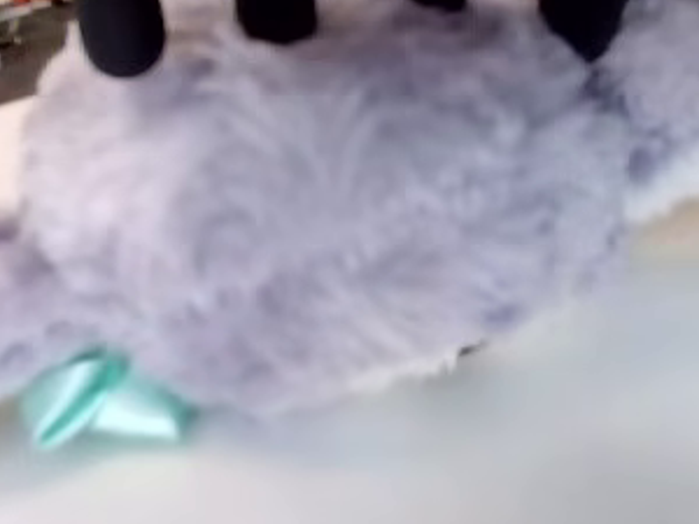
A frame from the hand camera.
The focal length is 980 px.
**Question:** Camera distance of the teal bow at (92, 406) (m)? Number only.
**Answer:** 0.180

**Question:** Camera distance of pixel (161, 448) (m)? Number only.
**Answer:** 0.178

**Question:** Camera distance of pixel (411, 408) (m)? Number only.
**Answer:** 0.179

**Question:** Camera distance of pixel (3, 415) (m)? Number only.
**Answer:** 0.194

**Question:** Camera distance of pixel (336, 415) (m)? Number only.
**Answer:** 0.180

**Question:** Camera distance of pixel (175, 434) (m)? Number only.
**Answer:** 0.180

